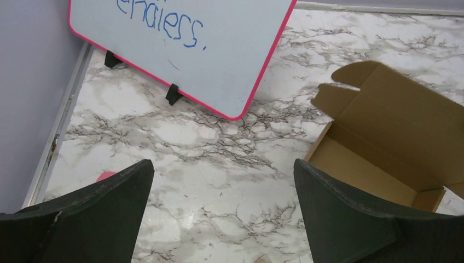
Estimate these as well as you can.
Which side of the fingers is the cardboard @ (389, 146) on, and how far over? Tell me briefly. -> About 9.0 in to the right, I think.
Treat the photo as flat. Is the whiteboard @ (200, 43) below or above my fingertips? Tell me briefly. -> In the photo, the whiteboard @ (200, 43) is above the fingertips.
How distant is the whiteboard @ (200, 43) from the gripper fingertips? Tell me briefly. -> 11.5 in away.
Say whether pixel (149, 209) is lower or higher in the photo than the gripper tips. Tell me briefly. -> Pixel (149, 209) is lower in the photo.
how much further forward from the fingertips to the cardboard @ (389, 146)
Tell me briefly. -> Roughly 4.7 in.
